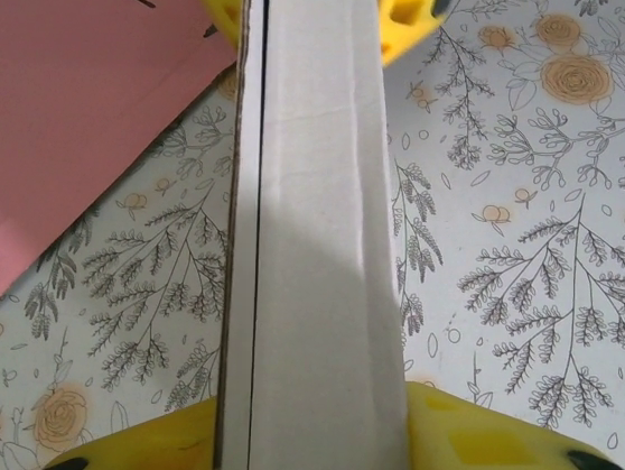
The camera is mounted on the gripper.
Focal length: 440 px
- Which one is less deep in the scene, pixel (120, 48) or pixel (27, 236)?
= pixel (27, 236)
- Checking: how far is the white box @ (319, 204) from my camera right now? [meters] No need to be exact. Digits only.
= 0.09
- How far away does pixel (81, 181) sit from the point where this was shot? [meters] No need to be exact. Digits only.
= 0.25
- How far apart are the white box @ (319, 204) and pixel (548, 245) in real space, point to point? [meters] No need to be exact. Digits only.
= 0.18
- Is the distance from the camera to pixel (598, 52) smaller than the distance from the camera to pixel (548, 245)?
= no
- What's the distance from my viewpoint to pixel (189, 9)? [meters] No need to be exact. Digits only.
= 0.30
